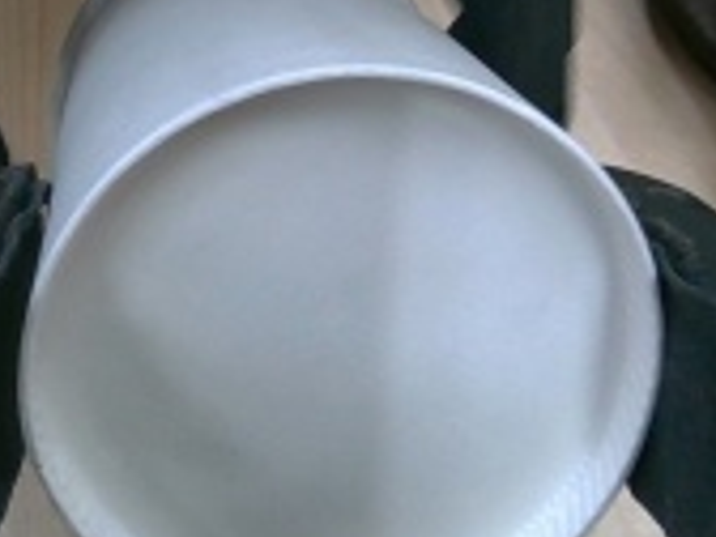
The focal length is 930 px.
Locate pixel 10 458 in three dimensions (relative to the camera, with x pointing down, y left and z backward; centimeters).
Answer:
(1.7, 3.1, -8.1)

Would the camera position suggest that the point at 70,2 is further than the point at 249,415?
Yes

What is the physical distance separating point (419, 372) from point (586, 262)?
0.017 meters

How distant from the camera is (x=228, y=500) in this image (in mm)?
82

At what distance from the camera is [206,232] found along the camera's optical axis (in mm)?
73

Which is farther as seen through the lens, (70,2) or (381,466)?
(70,2)

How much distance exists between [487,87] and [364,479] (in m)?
0.035

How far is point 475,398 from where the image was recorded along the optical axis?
8.3 centimetres

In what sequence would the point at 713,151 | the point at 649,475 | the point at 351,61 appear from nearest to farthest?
the point at 351,61, the point at 649,475, the point at 713,151

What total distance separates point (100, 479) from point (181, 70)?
0.035 m

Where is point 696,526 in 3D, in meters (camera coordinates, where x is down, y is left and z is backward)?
(0.021, -0.027, -0.083)

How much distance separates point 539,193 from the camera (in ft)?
0.254

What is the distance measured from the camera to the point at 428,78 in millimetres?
70

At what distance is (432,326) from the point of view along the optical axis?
0.080 metres

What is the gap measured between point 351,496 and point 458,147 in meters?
0.032

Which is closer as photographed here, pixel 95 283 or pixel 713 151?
pixel 95 283

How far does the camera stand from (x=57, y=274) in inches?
2.81

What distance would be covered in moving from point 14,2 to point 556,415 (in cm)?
20.5

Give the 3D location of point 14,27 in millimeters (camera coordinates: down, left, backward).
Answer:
(-64, 91, -232)

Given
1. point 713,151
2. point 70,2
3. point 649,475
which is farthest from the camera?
point 70,2

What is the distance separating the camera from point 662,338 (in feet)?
0.277

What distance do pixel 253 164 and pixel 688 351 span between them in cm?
4.0

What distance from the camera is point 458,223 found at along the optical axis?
0.253 ft
